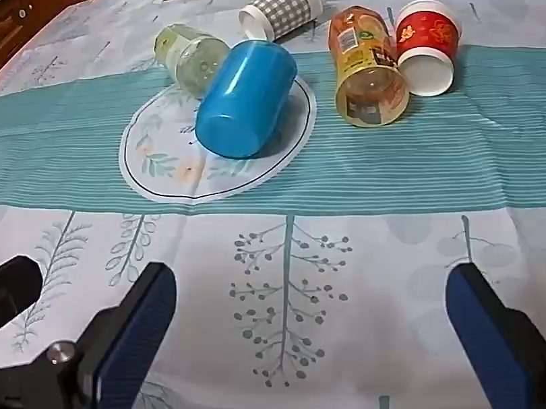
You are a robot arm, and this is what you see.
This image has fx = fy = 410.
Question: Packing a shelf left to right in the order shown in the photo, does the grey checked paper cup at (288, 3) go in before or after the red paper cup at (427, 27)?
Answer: Before.

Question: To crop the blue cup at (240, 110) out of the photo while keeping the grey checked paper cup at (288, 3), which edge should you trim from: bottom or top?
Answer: Bottom.

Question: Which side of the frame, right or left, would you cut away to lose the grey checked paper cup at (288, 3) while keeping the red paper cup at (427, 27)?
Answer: Left.

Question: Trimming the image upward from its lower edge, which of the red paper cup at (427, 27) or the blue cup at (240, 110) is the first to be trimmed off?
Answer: The blue cup.

